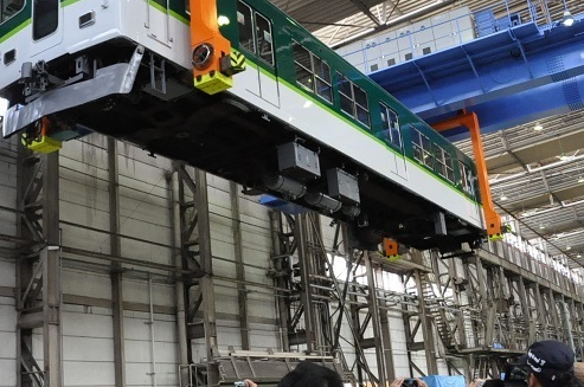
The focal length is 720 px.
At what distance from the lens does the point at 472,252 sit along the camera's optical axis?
57.9 ft

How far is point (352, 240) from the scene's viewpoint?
15394mm

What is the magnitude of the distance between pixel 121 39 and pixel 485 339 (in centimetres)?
2804

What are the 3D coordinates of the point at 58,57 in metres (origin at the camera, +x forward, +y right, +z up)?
(7.68, -2.52, 1.47)

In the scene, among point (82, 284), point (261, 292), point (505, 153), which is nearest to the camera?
point (82, 284)

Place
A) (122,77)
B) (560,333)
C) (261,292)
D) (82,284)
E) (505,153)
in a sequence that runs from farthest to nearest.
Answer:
(560,333) → (505,153) → (261,292) → (82,284) → (122,77)

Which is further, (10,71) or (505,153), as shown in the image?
(505,153)

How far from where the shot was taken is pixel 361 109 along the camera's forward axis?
1220 centimetres

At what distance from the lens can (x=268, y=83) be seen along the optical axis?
9.40 metres

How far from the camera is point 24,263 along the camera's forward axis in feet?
48.5

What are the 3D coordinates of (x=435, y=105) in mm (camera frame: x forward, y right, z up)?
(16608, 3293, 2018)

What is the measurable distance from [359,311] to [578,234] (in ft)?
101

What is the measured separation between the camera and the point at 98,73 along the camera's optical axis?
7.56 m

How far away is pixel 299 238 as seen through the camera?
22.1 m

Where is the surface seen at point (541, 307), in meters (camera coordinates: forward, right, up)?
(42.60, 14.61, -6.65)

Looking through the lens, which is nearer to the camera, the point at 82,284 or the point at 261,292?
the point at 82,284

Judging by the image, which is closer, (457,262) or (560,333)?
(457,262)

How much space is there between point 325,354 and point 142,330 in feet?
21.7

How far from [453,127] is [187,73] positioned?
36.4 feet

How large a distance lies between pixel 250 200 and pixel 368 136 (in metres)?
10.3

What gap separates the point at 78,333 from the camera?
1552cm

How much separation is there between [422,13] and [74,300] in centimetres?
1462

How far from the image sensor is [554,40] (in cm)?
1574
